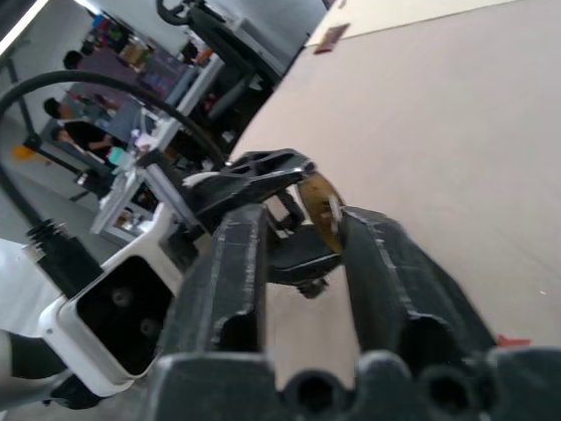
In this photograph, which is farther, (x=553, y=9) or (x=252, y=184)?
(x=553, y=9)

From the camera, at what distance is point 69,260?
161 millimetres

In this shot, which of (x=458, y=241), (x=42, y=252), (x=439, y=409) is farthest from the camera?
(x=458, y=241)

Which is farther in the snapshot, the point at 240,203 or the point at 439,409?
the point at 240,203

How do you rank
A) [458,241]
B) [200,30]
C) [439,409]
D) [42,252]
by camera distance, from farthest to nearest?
[200,30]
[458,241]
[42,252]
[439,409]

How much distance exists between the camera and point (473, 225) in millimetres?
218

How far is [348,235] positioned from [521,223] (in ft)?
0.49

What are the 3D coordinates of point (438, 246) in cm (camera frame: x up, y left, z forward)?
(-2.0, -9.0, 22.8)

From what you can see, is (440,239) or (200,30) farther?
(200,30)

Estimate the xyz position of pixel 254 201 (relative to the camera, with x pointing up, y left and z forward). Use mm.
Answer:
(4, 11, 161)

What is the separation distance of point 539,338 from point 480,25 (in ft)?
0.84

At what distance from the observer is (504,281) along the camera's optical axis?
0.19 m

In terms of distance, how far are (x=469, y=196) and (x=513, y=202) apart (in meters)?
0.03

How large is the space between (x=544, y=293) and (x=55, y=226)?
0.21 m

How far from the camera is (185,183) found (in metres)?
0.18

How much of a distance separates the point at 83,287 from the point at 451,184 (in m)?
0.21

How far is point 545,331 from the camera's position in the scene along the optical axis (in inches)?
6.51

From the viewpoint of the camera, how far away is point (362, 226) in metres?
0.09

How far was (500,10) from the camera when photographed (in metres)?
0.31

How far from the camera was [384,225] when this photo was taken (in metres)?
0.09

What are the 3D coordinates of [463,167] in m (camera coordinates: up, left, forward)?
(0.027, -0.114, 0.247)

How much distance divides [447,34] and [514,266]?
0.24 m

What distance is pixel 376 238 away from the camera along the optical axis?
0.08 metres
